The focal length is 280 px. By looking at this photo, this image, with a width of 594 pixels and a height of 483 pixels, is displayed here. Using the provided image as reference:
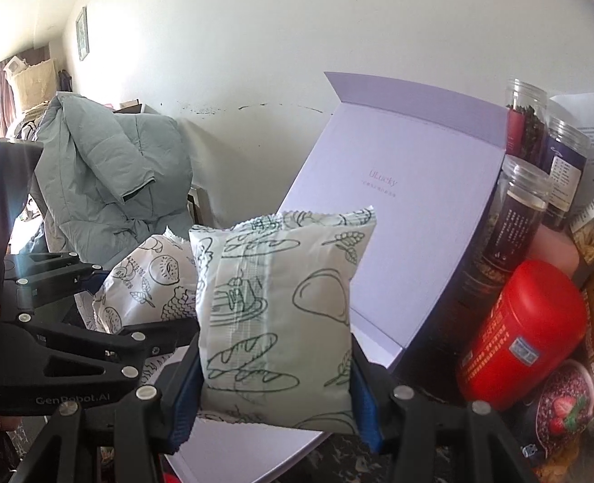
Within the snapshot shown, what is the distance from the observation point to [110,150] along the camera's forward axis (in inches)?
23.59

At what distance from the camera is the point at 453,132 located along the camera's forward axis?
251 millimetres

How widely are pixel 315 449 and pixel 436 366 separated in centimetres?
17.0

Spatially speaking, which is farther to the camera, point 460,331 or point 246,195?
point 246,195

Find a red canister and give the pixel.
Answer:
(520, 333)

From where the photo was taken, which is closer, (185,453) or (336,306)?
(336,306)

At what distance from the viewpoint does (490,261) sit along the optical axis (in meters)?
0.232

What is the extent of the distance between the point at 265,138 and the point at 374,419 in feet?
1.991

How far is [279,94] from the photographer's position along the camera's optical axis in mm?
514

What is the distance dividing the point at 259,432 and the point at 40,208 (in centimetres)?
78.9

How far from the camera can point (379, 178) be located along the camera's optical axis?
0.956 ft

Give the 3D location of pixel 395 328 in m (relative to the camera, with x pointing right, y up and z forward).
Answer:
(0.096, -0.081, 0.246)

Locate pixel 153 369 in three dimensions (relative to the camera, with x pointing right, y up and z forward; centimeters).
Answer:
(-9.0, -8.0, 14.4)

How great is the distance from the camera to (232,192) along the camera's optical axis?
2.516 feet

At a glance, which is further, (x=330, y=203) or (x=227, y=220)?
(x=227, y=220)

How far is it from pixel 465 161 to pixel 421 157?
0.049 meters

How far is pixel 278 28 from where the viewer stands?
1.400 ft

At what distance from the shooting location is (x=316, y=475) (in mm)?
184
